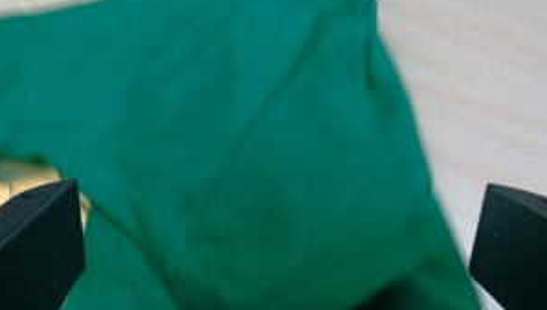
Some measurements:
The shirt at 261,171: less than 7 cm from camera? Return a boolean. false
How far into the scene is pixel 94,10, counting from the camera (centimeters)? Around 21.0 cm.
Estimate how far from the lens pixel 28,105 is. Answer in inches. It's about 7.1 in away.
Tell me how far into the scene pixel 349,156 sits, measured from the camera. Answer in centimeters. Somewhere near 17.1 cm.
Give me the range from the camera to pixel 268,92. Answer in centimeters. Roughly 18.4 cm from the viewpoint.
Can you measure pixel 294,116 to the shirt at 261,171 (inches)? I'd say 1.2 in.
